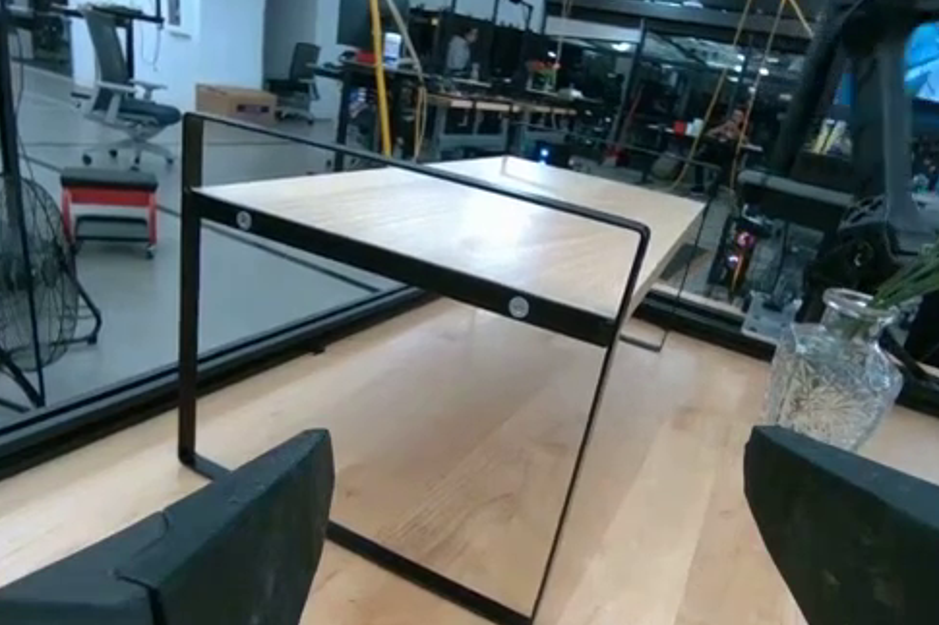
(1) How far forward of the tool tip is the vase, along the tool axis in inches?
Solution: 9.6 inches
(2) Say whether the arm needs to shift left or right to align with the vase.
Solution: right
